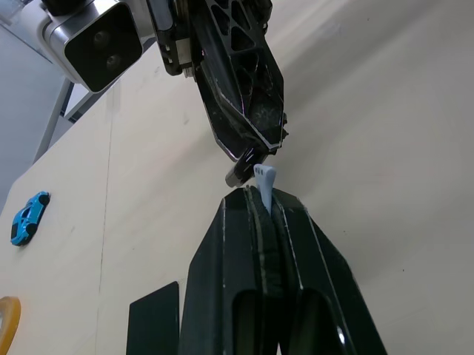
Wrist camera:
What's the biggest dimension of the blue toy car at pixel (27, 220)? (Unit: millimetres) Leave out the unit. 95
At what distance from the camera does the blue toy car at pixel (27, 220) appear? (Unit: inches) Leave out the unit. 18.7
